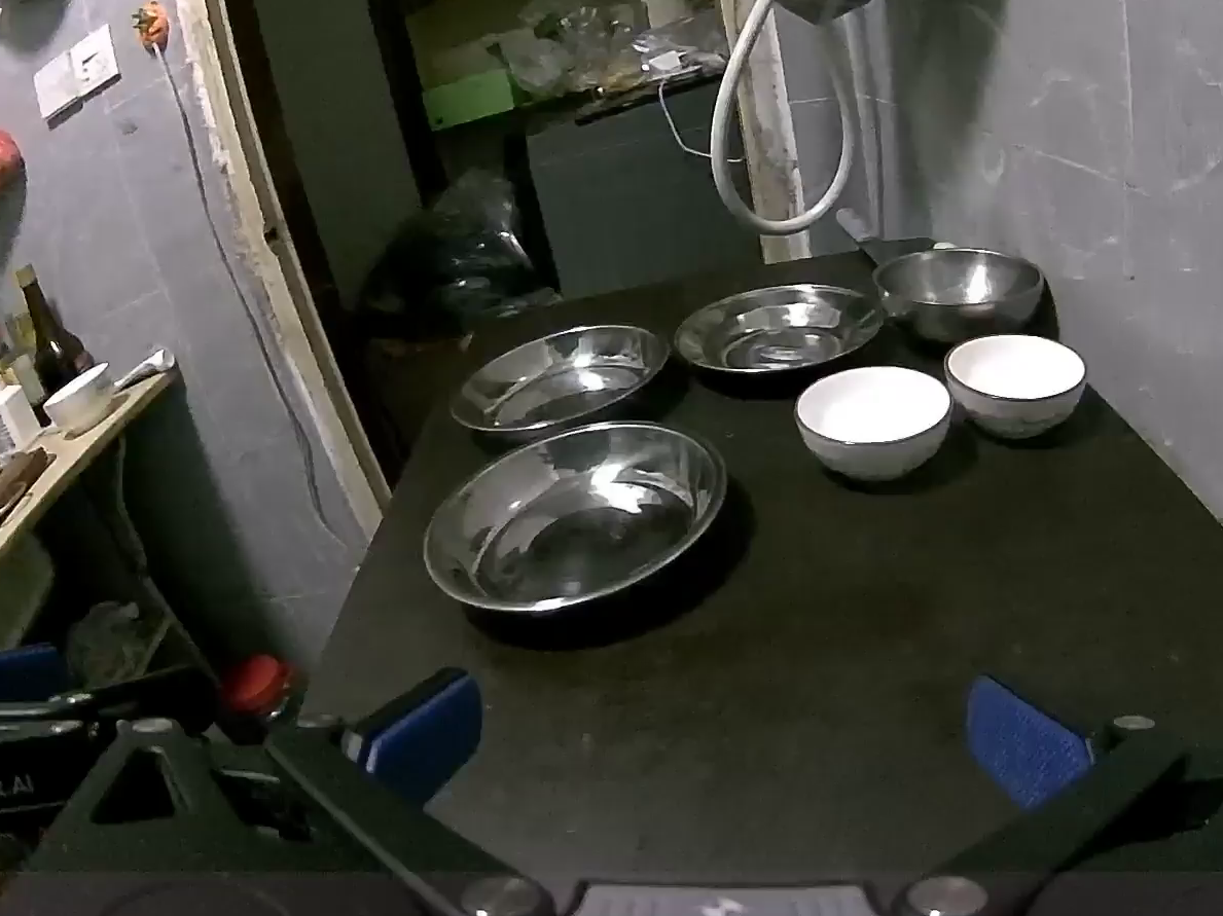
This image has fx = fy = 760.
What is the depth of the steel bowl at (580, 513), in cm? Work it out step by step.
Physical span ≈ 16.5 cm
Edge pixels: (428, 571), (722, 463)
Apparent span = sqrt((722 - 428)^2 + (571 - 463)^2) = 313 px
Depth = focal length * physical span / apparent span = 760 * 16.5 / 313 = 40.1 cm
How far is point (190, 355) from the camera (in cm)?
97.1
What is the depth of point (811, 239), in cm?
99.7
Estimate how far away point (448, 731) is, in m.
0.111
